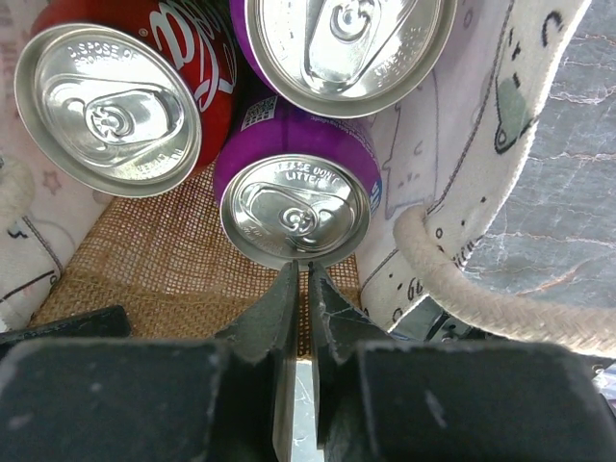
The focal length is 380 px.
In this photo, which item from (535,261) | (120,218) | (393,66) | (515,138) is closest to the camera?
(515,138)

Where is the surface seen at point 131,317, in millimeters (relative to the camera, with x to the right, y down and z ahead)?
(-66, 32, 139)

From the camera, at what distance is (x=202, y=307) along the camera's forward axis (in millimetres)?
148

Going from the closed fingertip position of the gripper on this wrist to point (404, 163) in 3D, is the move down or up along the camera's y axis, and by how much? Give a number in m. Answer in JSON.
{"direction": "up", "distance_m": 0.044}

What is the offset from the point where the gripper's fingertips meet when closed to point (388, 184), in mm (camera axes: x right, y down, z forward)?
(35, -37, 7)

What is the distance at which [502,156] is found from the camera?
89 mm

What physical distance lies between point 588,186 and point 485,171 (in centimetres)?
22.8

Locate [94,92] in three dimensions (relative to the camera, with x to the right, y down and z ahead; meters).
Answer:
(-0.061, -0.040, 0.107)

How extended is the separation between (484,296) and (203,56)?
10.3cm

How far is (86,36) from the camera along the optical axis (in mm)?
97

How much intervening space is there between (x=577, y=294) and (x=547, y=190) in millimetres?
129

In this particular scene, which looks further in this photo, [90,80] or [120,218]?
[120,218]

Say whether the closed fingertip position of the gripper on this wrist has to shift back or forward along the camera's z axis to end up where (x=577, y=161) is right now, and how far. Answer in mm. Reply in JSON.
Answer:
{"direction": "forward", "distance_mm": 102}

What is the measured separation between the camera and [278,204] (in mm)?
128

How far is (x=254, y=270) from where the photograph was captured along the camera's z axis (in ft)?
0.530

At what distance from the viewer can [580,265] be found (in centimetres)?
31.0

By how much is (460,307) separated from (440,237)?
0.024m

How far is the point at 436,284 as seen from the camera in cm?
10.1

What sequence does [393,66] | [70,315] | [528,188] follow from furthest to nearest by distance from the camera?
[528,188] → [70,315] → [393,66]

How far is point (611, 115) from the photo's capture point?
9.11 inches

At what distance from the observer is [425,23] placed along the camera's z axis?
0.099 metres

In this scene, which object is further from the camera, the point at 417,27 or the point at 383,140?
the point at 383,140

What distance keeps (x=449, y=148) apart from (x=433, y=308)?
9.81 inches

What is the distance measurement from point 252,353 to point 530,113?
0.075 meters

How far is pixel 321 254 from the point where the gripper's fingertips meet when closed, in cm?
1.4

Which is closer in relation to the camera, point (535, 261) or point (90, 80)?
point (90, 80)

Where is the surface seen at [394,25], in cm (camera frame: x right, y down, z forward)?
(2.3, -5.4, 9.8)
